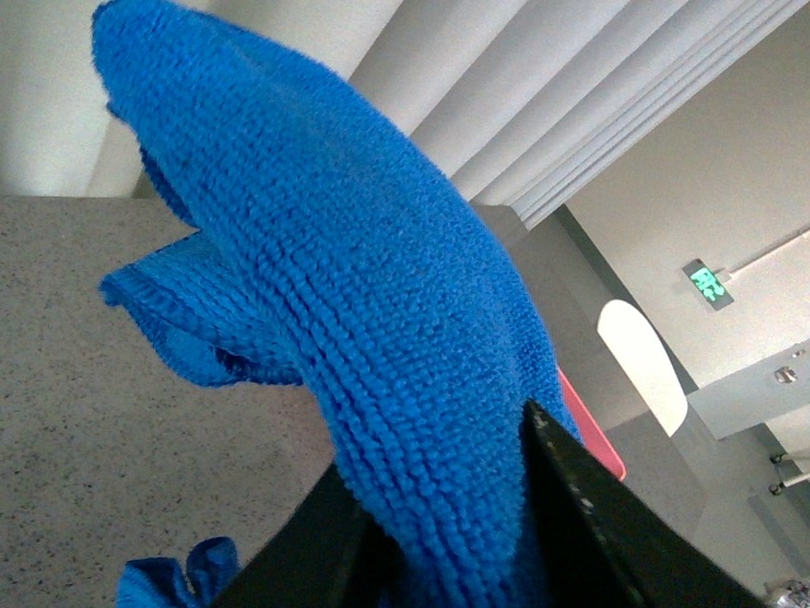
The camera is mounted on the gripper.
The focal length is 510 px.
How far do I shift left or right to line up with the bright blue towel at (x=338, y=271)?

left 19 mm

